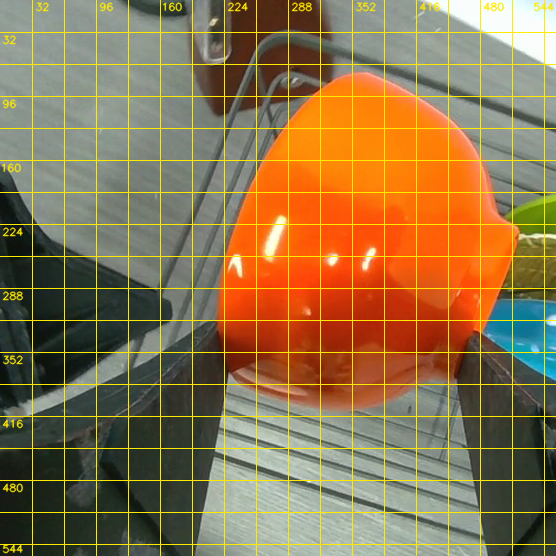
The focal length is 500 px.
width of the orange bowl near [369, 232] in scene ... 2.8 inches.
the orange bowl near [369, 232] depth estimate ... 4.8 inches.
